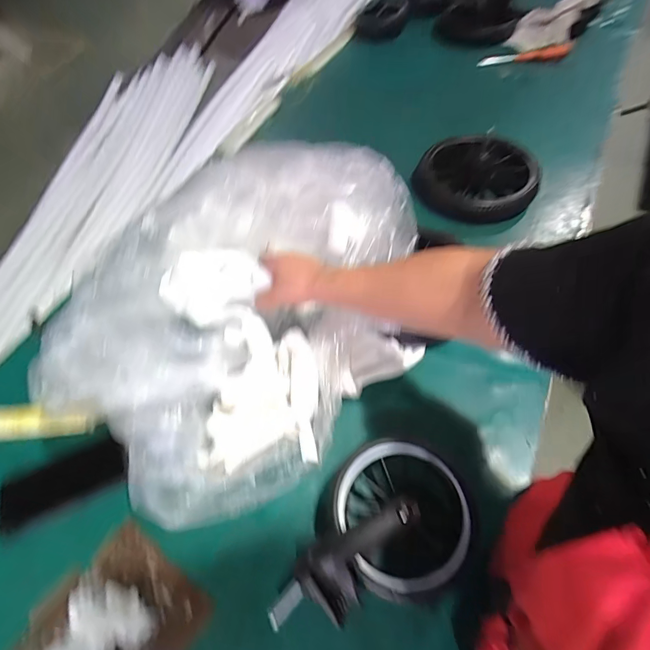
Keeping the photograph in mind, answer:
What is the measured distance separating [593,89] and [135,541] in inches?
56.38

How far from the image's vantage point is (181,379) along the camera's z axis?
52.5cm

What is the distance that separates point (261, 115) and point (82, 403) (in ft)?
2.691

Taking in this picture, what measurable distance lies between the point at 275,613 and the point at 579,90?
1.344m

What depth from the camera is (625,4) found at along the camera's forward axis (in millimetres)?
1025

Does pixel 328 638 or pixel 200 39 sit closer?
pixel 328 638

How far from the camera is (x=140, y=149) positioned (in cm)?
149.8

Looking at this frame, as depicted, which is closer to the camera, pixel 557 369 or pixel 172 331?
pixel 557 369

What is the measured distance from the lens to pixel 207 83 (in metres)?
1.585

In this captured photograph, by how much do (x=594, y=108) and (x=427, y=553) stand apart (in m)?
1.223

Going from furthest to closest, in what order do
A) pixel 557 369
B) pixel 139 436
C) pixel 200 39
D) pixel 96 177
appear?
pixel 200 39 > pixel 96 177 > pixel 139 436 > pixel 557 369

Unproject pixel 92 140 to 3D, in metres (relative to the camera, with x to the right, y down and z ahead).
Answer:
(-0.804, -0.639, 1.370)

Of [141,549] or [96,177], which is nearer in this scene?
[141,549]

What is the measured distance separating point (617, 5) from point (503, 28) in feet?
0.952

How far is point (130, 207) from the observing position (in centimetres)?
153.9

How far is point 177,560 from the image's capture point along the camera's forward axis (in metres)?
0.470

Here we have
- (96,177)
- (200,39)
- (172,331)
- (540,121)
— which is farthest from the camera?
(200,39)

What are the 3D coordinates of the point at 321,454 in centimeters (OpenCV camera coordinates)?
(-0.5, 16.8, 51.5)

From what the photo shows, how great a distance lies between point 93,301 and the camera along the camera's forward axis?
0.557 metres

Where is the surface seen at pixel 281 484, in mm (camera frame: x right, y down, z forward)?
(-55, 202, 503)

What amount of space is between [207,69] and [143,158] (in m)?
0.425

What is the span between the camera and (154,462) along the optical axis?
488 mm

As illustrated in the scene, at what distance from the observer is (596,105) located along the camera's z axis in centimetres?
107.5
